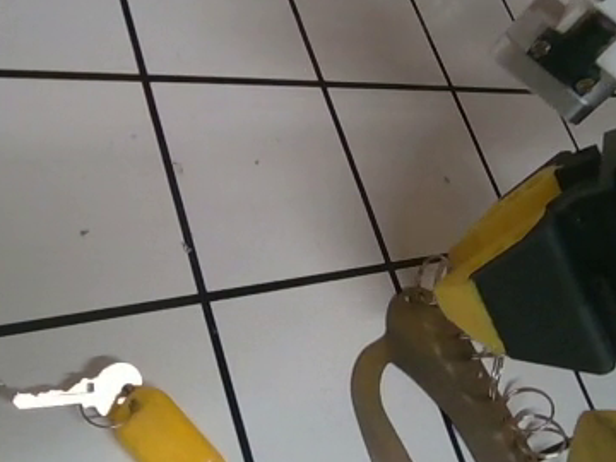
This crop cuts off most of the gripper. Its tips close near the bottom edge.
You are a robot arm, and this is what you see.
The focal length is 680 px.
Is the gap between the fingertips and the key @ x=98, y=392 smaller than 36 centimetres?
Yes.

how far ahead of the gripper tips is the yellow plastic tag along its axis
Round it.
The along-axis distance from the fingertips to the yellow plastic tag works out to 10 centimetres.

Would you need to slide right to line up with the yellow plastic tag?
No.

